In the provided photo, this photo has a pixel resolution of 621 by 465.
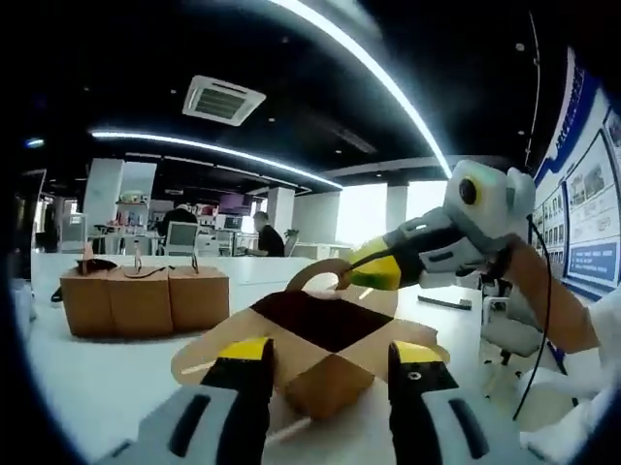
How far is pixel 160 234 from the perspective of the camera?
78.87 inches

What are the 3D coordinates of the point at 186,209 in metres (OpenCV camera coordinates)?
(-1.844, -0.527, 2.239)

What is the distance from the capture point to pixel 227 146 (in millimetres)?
3433

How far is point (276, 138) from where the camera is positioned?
10.995 feet

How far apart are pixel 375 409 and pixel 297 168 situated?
493.3 centimetres

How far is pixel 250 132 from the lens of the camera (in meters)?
3.06

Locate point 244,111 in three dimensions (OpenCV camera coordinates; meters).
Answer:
(-1.050, -1.776, 2.055)

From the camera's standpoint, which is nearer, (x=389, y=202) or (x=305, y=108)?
(x=305, y=108)

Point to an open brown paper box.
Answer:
(325, 361)

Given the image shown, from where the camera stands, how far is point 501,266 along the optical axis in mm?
170

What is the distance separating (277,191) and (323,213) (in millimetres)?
1521

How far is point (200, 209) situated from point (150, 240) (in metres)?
3.35

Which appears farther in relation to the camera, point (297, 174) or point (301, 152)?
point (297, 174)

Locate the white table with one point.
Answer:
(108,373)

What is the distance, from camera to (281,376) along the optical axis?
0.10m

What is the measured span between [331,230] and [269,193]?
2215mm

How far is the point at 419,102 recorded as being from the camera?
6.299 feet

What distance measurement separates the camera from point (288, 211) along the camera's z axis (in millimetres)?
5919
